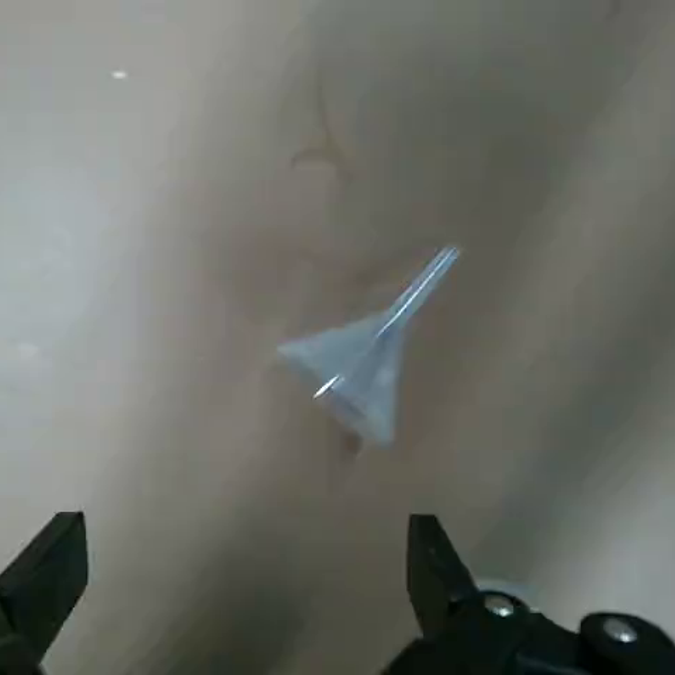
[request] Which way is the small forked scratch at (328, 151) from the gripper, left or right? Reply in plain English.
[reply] Right, that's it.
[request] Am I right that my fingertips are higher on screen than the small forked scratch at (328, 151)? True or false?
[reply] False.
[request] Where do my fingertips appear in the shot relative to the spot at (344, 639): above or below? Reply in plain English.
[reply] In the shot, the fingertips are above the spot at (344, 639).
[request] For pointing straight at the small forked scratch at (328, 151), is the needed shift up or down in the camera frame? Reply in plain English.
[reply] Up.
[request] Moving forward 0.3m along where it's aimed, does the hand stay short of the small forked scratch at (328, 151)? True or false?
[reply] False.
